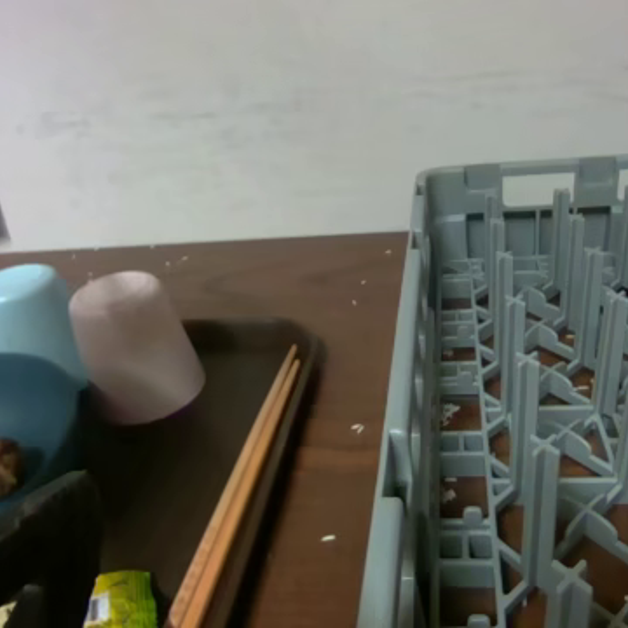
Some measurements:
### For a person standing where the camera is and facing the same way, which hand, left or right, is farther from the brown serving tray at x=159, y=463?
right

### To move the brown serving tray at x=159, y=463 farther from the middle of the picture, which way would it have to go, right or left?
left

